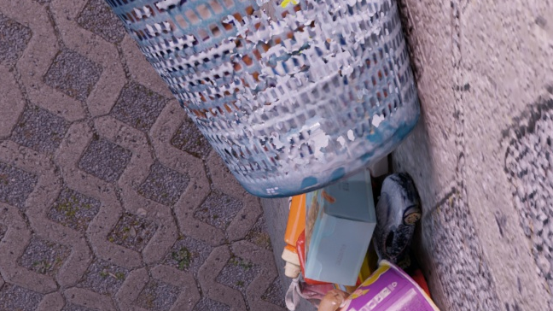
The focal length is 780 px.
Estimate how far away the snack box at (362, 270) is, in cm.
90.1
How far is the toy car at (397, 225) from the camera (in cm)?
72.1
